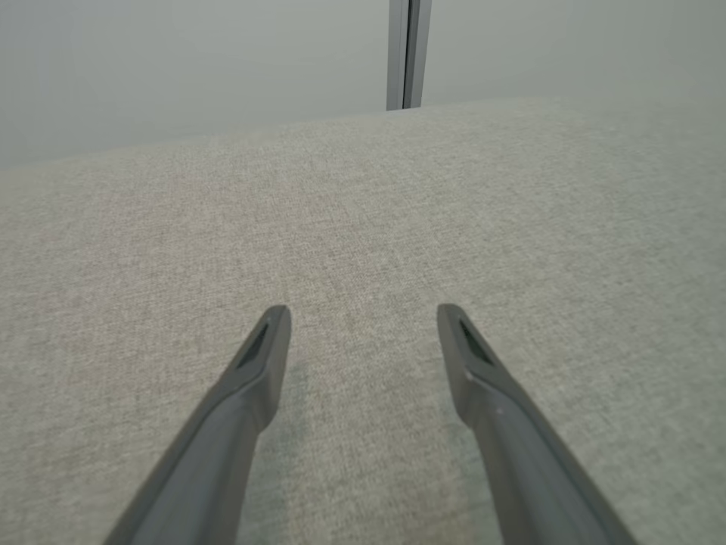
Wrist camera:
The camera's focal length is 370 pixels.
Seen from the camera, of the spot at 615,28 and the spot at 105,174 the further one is the spot at 615,28.
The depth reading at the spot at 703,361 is 5 inches.
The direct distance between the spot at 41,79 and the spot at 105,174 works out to 14 inches.
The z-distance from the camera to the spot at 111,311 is 5 inches.
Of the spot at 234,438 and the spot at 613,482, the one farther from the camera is the spot at 613,482.
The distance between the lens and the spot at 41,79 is 17 inches.
